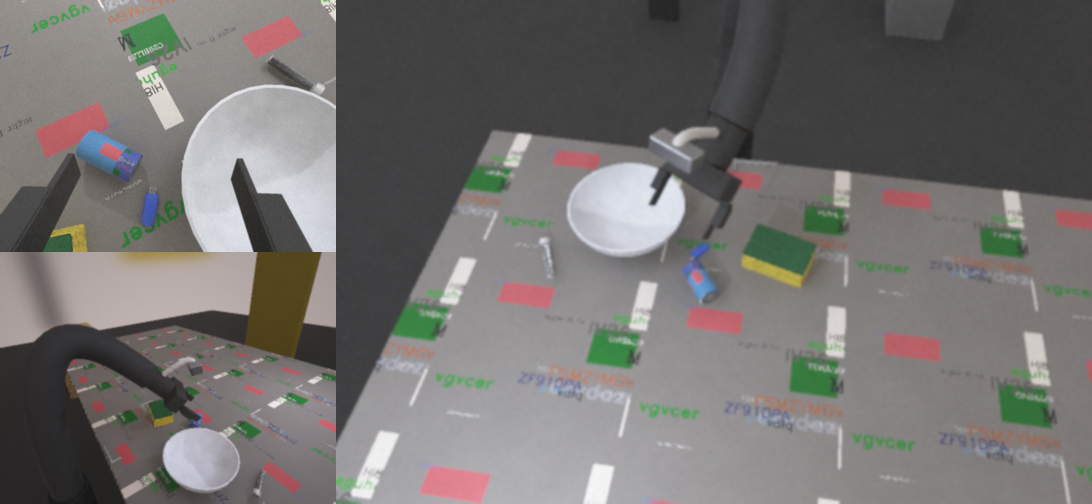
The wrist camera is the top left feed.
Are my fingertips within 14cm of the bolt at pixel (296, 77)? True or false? false
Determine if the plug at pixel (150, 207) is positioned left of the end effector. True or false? true
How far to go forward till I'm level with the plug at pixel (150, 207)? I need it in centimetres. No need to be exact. About 4cm along the axis.
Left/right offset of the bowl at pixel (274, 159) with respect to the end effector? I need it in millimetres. 131mm to the right, more or less.
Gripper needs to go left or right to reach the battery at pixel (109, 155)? Left, judging by the image.
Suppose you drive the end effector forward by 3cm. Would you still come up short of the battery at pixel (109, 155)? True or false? true
